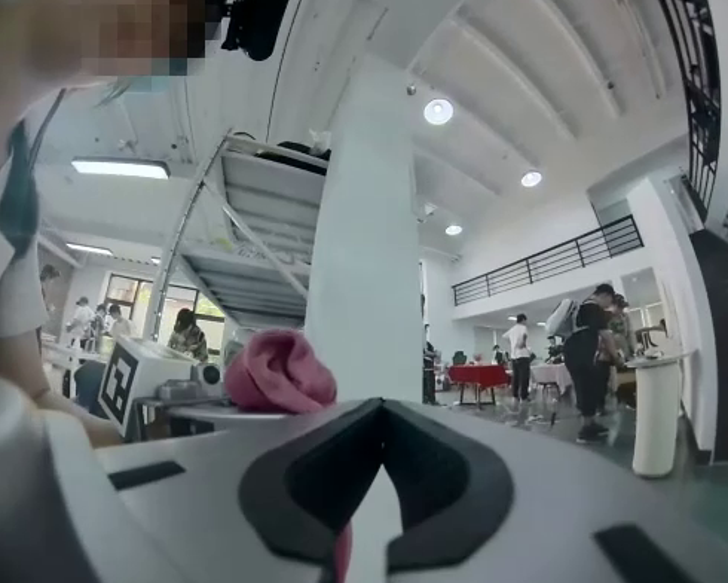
camera-nearest of the spot at [241, 266] and the spot at [419, 167]	spot at [241, 266]
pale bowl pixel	no pale bowl in this image
depth of the spot at [198, 271] (inches)	31.6
pink cloth pixel	[280, 372]
